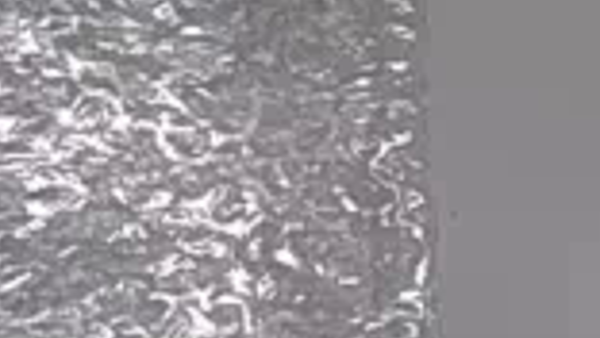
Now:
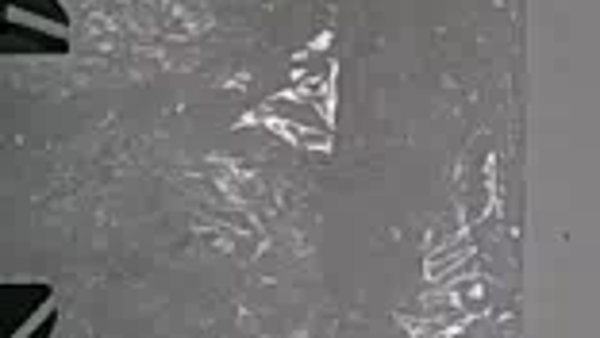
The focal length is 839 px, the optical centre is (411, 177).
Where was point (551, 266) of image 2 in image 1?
[446, 239]
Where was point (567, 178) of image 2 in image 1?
[457, 165]
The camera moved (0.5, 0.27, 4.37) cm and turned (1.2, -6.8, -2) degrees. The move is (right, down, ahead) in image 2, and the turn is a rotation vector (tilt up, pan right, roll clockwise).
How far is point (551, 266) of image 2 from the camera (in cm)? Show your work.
Same point in image 1: (446, 239)
Lens distortion: small
Corrected for the turn = (446, 239) rotated by (-1.2, 6.8, 2) degrees = (544, 261)
Shift in x = 544 - 551 = -7 px, too small to triangulate
Depth ~ 22.5 cm
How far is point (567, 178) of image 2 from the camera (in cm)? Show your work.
Same point in image 1: (457, 165)
Lens distortion: small
Corrected for the turn = (457, 165) rotated by (-1.2, 6.8, 2) degrees = (558, 186)
Shift in x = 558 - 567 = -9 px, too small to triangulate
Depth ~ 23.7 cm
